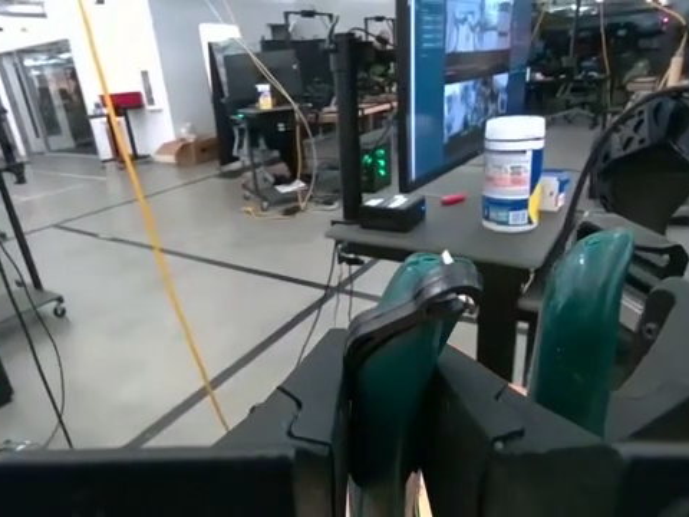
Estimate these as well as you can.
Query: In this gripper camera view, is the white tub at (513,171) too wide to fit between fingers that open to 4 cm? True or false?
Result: true
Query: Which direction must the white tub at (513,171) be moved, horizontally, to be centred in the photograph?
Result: left
